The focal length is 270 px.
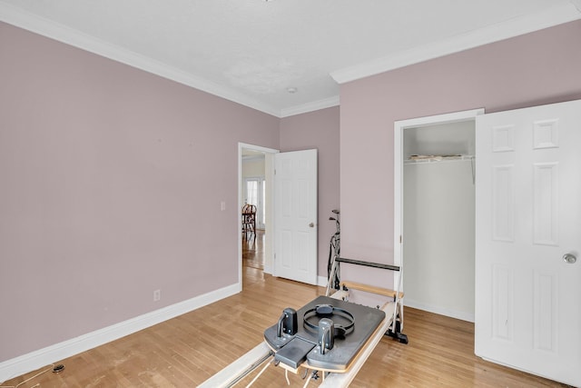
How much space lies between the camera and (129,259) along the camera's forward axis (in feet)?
9.33

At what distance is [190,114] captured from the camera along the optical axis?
339 cm

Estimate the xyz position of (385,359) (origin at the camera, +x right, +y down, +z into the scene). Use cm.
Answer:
(82, 143, 238)

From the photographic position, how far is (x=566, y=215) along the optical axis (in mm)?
2021

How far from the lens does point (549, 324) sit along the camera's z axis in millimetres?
2076

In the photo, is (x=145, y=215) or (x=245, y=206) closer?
(x=145, y=215)

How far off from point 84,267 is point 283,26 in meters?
2.80

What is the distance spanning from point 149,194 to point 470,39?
11.5ft

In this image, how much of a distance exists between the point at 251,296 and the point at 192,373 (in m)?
1.61

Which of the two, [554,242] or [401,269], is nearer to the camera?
[554,242]

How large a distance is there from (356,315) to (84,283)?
244 centimetres

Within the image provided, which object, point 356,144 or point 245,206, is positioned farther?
point 245,206

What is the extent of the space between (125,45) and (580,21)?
12.7 feet

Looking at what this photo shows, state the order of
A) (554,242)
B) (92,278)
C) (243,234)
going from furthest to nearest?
(243,234) > (92,278) > (554,242)

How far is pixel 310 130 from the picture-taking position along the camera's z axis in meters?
4.41

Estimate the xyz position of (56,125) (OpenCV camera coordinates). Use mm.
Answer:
(-2021, -589, 2373)

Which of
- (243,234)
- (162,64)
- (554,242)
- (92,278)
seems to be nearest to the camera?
(554,242)

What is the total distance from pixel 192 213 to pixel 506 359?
339 cm

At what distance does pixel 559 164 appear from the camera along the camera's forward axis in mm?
2037

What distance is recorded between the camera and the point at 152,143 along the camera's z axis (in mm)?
3023

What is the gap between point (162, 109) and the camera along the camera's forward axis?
3.12 m

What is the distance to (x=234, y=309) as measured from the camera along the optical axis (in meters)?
3.39

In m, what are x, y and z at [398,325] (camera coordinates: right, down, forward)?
(1.13, 1.37, 2.85)
